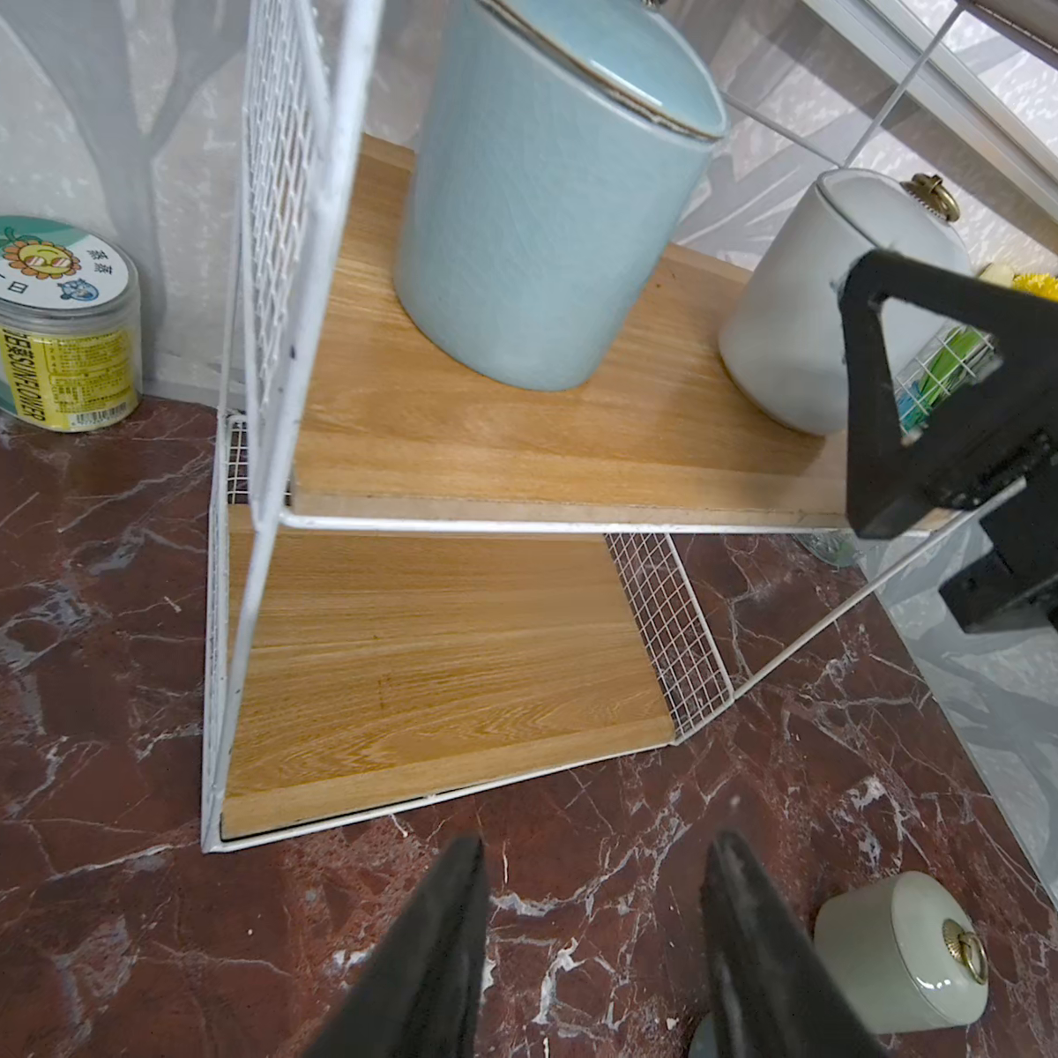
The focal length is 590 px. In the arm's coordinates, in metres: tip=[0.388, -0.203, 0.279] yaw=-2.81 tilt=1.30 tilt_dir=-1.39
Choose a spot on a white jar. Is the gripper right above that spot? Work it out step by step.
White jar: at (784, 339)
Spot straight below the gripper: (312, 1054)
Gap right in the picture ≈ 0.077 m
Gap up in the picture ≈ 0.190 m
Picture right, in the arm's axes = (cos(yaw), sin(yaw)) = (cos(-2.81), sin(-2.81)) = (-0.946, -0.326)
Picture up, in the arm's axes = (-sin(yaw), cos(yaw)) = (0.326, -0.946)
Move = gap right × picture right + gap up × picture up = 0.077 × (-0.946, -0.326) + 0.190 × (0.326, -0.946) = (-0.011, -0.205) m
New position = tip + move = (0.388, -0.203) + (-0.011, -0.205) = (0.377, -0.408) m
Length of the move = √((-0.011)² + (-0.205)²) = 0.205 m
Lined up (within 0.02 m)? 0.205 ≥ 0.02, so no
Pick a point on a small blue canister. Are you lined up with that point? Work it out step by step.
Small blue canister: at (577, 119)
Spot straight below the gripper: (312, 1054)
Gap right in the picture ≈ -0.035 m, ignoring height (the point only appears right of the landing spot because of the viewpoint)
Gap up in the picture ≈ 0.132 m
Picture right, in the arm's axes = (cos(yaw), sin(yaw)) = (cos(-2.81), sin(-2.81)) = (-0.946, -0.326)
Picture up, in the arm's axes = (-sin(yaw), cos(yaw)) = (0.326, -0.946)
Move = gap right × picture right + gap up × picture up = -0.035 × (-0.946, -0.326) + 0.132 × (0.326, -0.946) = (0.076, -0.113) m
New position = tip + move = (0.388, -0.203) + (0.076, -0.113) = (0.464, -0.316) m
Length of the move = √(0.076² + (-0.113)²) = 0.136 m
Lined up (within 0.02 m)? 0.136 ≥ 0.02, so no
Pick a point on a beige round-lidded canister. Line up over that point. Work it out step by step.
Beige round-lidded canister: at (901, 949)
Spot straight below the gripper: (312, 1054)
Gap right in the picture ≈ 0.309 m
Gap up in the picture ≈ 0.051 m
Picture right, in the arm's axes = (cos(yaw), sin(yaw)) = (cos(-2.81), sin(-2.81)) = (-0.946, -0.326)
Picture up, in the arm's axes = (-sin(yaw), cos(yaw)) = (0.326, -0.946)
Move = gap right × picture right + gap up × picture up = 0.309 × (-0.946, -0.326) + 0.051 × (0.326, -0.946) = (-0.276, -0.149) m
New position = tip + move = (0.388, -0.203) + (-0.276, -0.149) = (0.112, -0.352) m
Length of the move = √((-0.276)² + (-0.149)²) = 0.314 m
Lined up to begin with (within 0.02 m)? 0.314 ≥ 0.02, so no
